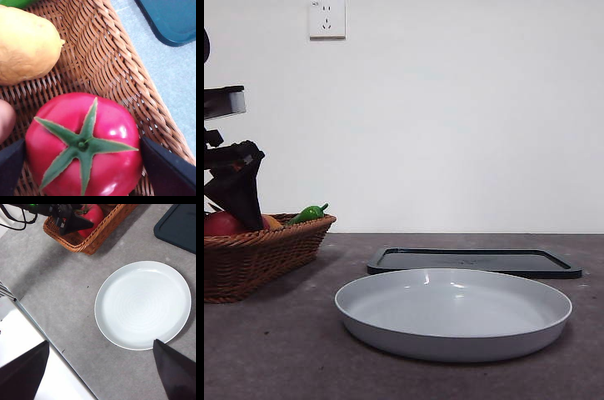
| delta to the wicker basket at (113,61) (gripper frame) | right by 2cm / up by 5cm / forward by 5cm |
| the tomato at (85,143) camera depth | 11cm |
